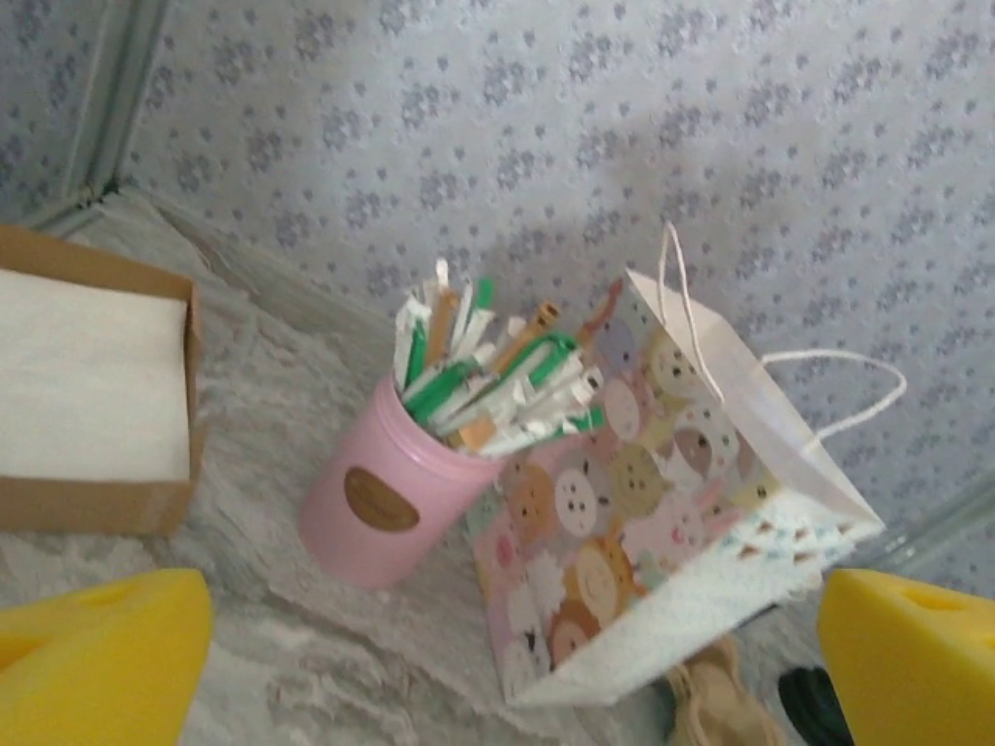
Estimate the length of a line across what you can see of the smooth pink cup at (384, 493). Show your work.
Real size ≈ 9.4 cm
Edge pixels: (333, 457), (443, 534)
Size in pixels = √((443 - 333)² + (534 - 457)²) = 134 px
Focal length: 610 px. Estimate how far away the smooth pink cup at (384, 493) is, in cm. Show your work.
Depth = focal length · real size / size in pixels = 610 · 9.4 / 134 = 42.8 cm
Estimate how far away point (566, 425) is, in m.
0.37
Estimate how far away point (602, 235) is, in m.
0.69
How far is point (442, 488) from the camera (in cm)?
39.2
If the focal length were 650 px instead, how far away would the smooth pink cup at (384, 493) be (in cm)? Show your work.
Depth = focal length · real size / size in pixels = 650 · 9.4 / 134 = 45.6 cm
